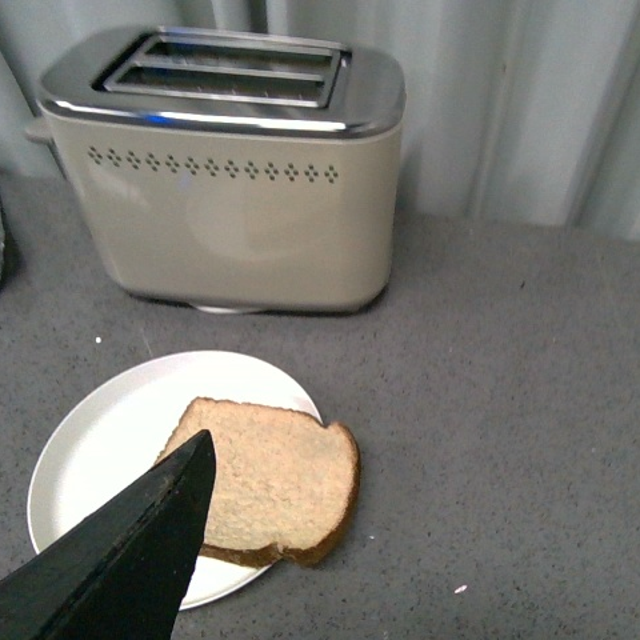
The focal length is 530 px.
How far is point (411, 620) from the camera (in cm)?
30.3
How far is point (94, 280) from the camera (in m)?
0.49
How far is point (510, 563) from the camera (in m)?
0.33
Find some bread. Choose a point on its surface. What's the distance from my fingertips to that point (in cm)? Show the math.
Where the fingertips would meet: at (421, 445), depth ≈ 10.0 cm
Bread: at (288, 470), depth ≈ 33.3 cm
Ahead = object depth - fingertip depth = 33.3 - 10.0 = 23.3 cm
Right of the fingertips ≈ -6.5 cm
Down from the fingertips ≈ 6.8 cm
Distance = √(ahead² + right² + down²) = √(23.3² + (-6.5)² + 6.8²) = 25.1 cm
